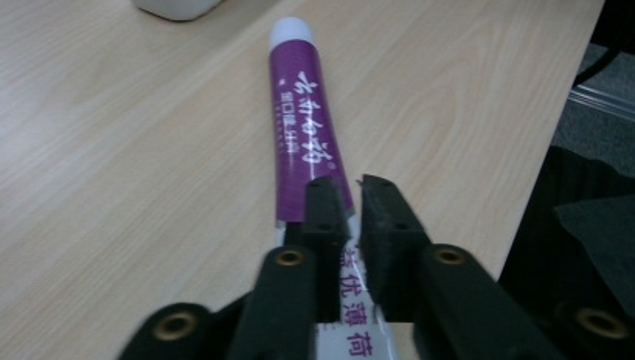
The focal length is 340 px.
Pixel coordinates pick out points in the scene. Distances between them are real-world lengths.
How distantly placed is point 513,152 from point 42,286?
0.23 m

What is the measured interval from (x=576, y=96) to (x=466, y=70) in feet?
4.70

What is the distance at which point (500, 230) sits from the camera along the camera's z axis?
0.503 feet

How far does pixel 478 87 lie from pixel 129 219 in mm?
206

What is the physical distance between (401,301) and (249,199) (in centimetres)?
10.1

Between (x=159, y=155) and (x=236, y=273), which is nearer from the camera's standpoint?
(x=236, y=273)

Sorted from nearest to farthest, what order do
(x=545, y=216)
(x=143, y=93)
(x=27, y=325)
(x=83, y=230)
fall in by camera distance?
(x=27, y=325) → (x=83, y=230) → (x=143, y=93) → (x=545, y=216)

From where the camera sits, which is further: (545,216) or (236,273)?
(545,216)

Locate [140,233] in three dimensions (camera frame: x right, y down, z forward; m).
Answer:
(-0.081, 0.025, 0.155)

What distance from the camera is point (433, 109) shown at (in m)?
0.20

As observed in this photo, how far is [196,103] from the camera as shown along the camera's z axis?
0.656 ft

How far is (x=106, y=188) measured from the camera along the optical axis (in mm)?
168

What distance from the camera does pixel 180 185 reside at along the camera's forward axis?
16.9cm

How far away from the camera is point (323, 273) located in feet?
0.26

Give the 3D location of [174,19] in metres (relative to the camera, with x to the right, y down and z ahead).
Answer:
(-0.103, -0.116, 0.244)

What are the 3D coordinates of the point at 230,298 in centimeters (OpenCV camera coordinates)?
(-3.6, 4.9, 13.8)

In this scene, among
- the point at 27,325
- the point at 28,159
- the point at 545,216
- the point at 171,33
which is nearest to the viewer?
the point at 27,325

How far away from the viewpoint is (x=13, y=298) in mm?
139

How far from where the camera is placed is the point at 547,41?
22.7cm

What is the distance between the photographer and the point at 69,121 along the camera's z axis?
19.3 cm

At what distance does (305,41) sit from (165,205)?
0.374ft

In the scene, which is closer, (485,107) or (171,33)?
(485,107)

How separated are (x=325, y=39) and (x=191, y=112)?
0.10 metres
